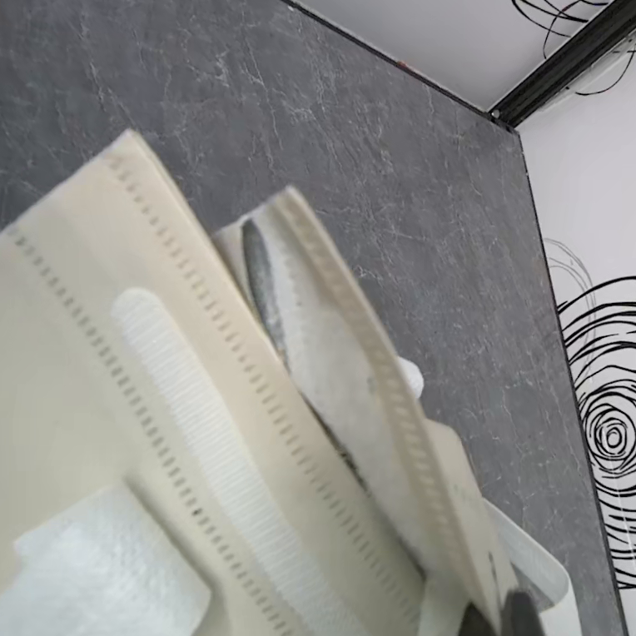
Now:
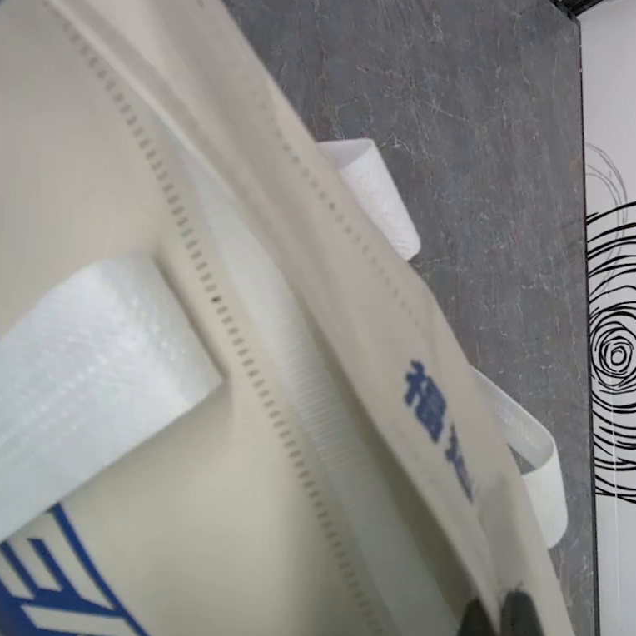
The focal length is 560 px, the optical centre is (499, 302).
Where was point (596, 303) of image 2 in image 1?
[582, 389]
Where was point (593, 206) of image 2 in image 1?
[562, 295]
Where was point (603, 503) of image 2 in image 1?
[629, 597]
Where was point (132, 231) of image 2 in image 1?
moved
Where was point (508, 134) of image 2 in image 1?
[468, 245]
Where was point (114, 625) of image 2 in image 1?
out of view
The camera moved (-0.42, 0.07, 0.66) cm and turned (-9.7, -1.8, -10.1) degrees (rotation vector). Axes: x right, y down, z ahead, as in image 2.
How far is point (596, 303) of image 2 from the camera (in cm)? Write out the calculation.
Match in image 1: (582, 389)
Lens distortion: small
With the camera's turn undone = (582, 389) rotated by (9.7, 1.8, 10.1) degrees = (591, 309)
Disparity in y = 309 − 303 = 6 px, too small to triangulate
Depth by eye ≈ 66.1 cm
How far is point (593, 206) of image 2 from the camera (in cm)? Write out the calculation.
Match in image 1: (562, 295)
Lens distortion: small
With the camera's turn undone = (562, 295) rotated by (9.7, 1.8, 10.1) degrees = (590, 212)
Disparity in y = 212 − 206 = 6 px, too small to triangulate
Depth by eye ≈ 68.0 cm
